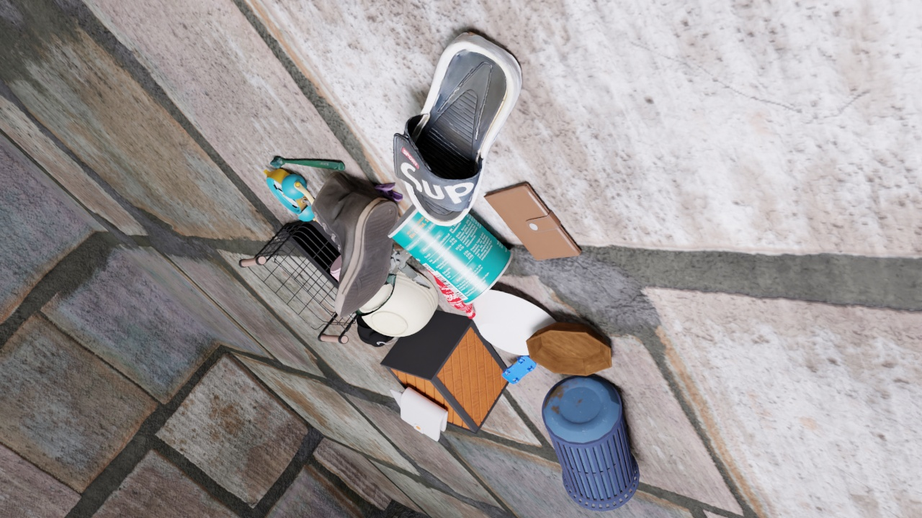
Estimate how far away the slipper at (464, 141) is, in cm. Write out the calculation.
Edges: (489, 39), (418, 211)
Physical size across the view ≈ 20.7 cm
Size in the image = √((489 − 418)² + (211 − 39)²) = 186 px
Focal length ≈ 660 px
Depth = focal length × physical size ÷ size in the image = 660 × 20.7 ÷ 186 = 73.5 cm
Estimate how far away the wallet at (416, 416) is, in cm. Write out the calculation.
Edges: (390, 391), (446, 426)
Physical size across the view ≈ 12.3 cm
Size in the image = √((446 − 390)² + (426 − 391)²) = 66 px
Depth = focal length × physical size ÷ size in the image = 660 × 12.3 ÷ 66 = 123.0 cm
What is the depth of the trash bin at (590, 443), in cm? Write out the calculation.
Edges: (572, 376), (611, 510)
Physical size across the view ≈ 23.9 cm
Size in the image = √((611 − 572)² + (510 − 376)²) = 140 px
Depth = focal length × physical size ÷ size in the image = 660 × 23.9 ÷ 140 = 112.7 cm
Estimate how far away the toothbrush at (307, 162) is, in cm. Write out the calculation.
Edges: (270, 162), (344, 165)
Physical size across the view ≈ 12.2 cm
Size in the image = √((344 − 270)² + (165 − 162)²) = 74 px
Depth = focal length × physical size ÷ size in the image = 660 × 12.2 ÷ 74 = 108.8 cm
